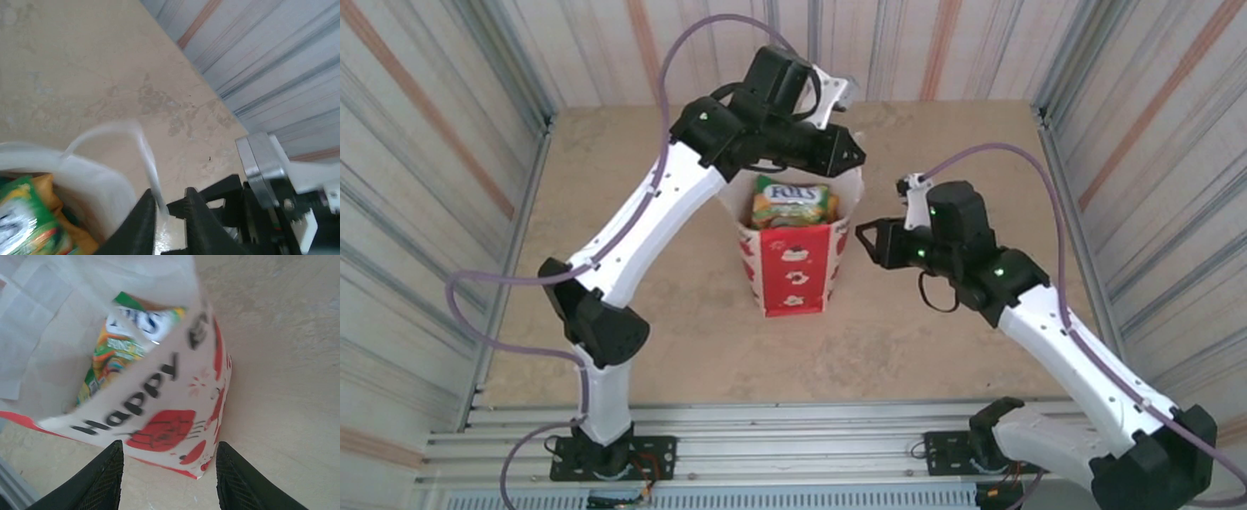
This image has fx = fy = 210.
range to pixel (145, 36) (cm) = 57.2
pixel (27, 209) depth (from camera) (cm) = 18.2
pixel (197, 132) distance from viewpoint (cm) = 54.5
camera distance pixel (191, 22) minus pixel (303, 64) (cm) = 11.7
pixel (34, 122) depth (from camera) (cm) = 37.4
depth at pixel (313, 146) (cm) = 59.8
distance from pixel (197, 132) to pixel (313, 146) (cm) = 35.7
